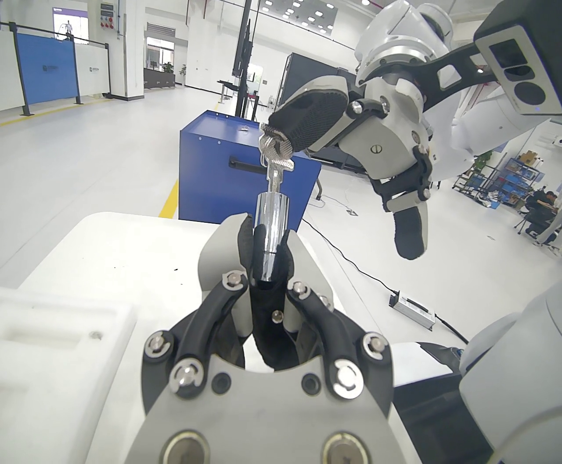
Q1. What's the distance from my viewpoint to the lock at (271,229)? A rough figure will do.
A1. 0.1 metres

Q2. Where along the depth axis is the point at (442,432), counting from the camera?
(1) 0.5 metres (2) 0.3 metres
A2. 1

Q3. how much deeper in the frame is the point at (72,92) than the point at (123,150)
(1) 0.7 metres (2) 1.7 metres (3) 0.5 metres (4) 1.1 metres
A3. 4

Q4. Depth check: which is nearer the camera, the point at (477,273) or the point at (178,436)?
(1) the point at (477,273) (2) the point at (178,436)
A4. 2

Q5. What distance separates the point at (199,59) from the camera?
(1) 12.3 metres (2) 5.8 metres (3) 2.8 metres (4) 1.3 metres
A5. 2

